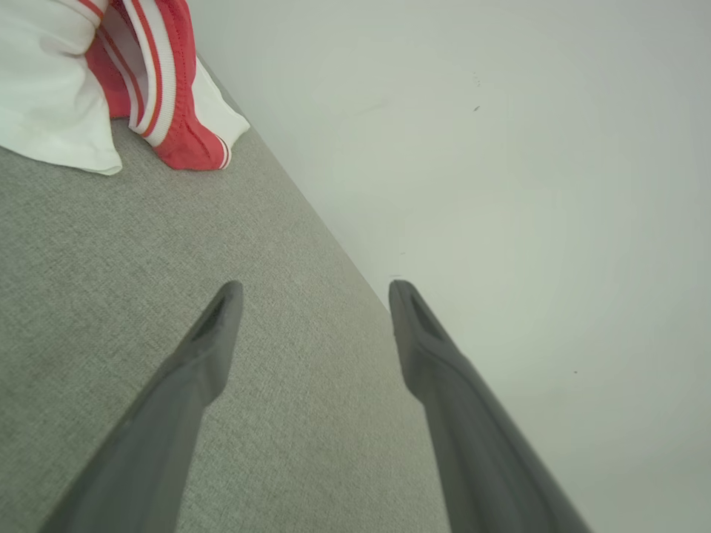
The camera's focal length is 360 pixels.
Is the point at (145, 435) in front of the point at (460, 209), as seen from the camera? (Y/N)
Y
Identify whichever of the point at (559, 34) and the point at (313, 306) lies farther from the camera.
the point at (559, 34)
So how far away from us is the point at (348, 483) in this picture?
25.0cm
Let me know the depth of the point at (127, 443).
5.5cm
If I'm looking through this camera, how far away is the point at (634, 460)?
91.5cm
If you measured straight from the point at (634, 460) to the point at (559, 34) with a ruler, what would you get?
97.1cm
